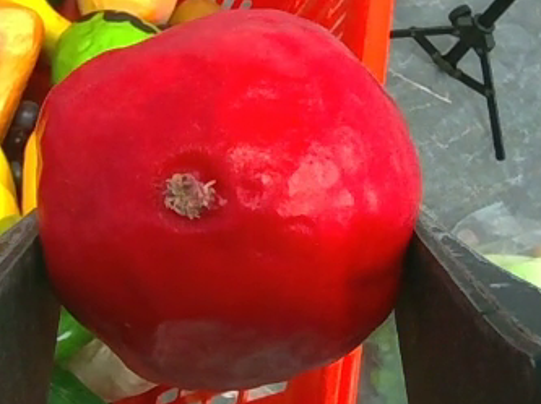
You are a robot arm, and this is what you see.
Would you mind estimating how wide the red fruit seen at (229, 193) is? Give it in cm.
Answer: 6.6 cm
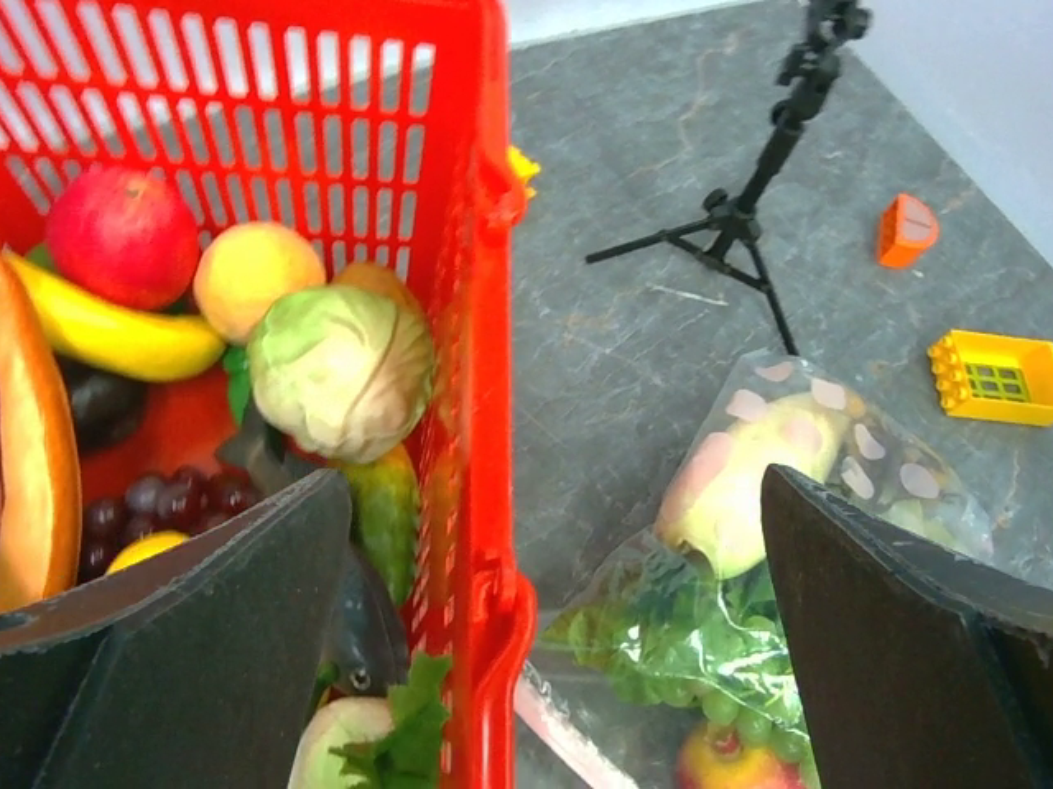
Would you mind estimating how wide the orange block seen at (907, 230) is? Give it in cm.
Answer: 6.3 cm
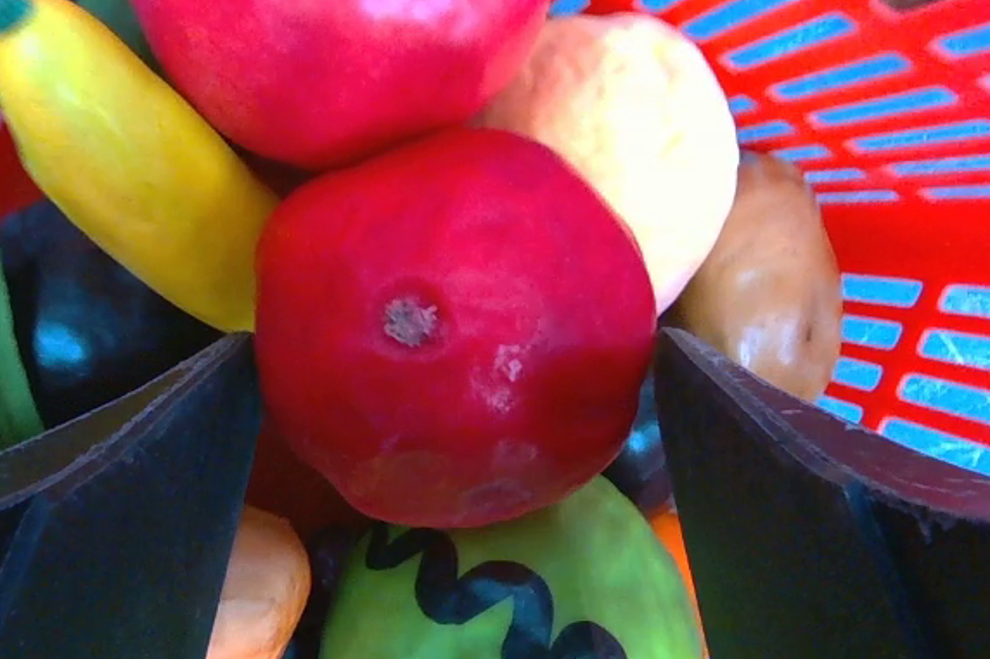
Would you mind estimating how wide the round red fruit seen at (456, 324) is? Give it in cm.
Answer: 6.7 cm
